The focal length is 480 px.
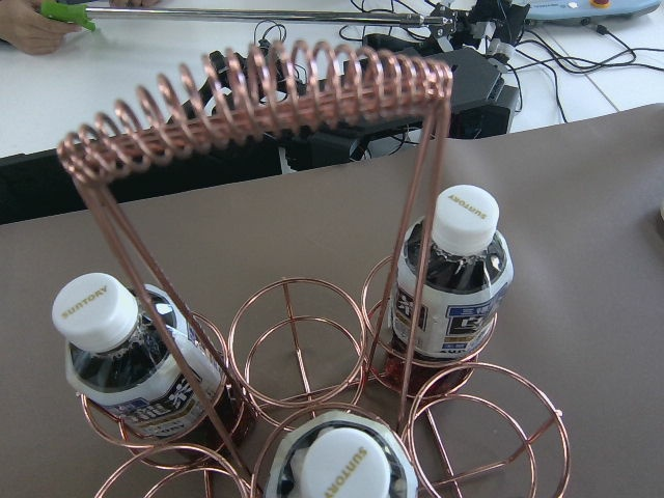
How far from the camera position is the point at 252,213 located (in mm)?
507

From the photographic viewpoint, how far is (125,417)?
0.778 ft

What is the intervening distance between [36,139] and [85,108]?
3.54 inches

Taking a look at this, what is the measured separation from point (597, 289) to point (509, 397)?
0.141 meters

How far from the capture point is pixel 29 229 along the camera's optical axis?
502 mm

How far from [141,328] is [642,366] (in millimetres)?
395

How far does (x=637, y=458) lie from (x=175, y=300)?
0.366 meters

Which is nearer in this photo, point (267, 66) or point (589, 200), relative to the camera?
point (267, 66)

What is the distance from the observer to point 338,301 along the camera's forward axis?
444 millimetres

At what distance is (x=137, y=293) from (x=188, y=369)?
0.044 m

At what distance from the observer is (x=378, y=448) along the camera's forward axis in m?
0.165

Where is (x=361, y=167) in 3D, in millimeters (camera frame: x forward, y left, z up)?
(540, -32, 94)

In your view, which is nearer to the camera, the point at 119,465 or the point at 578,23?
the point at 119,465

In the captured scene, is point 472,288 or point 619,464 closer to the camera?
point 472,288

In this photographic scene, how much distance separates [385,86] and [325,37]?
824mm

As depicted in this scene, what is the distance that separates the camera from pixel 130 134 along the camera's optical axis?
102 mm

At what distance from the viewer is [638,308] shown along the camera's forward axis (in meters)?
0.432

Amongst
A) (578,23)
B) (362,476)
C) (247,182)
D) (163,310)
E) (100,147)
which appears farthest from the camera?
(578,23)

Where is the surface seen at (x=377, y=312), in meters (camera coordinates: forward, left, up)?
(0.433, -0.040, -0.055)

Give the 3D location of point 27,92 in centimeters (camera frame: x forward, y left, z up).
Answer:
(80.4, 51.1, 26.6)

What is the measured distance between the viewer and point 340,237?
48.6cm

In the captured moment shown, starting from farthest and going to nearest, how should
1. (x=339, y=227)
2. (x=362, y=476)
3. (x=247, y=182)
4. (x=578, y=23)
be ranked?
(x=578, y=23) → (x=247, y=182) → (x=339, y=227) → (x=362, y=476)

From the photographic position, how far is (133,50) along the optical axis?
2.844ft
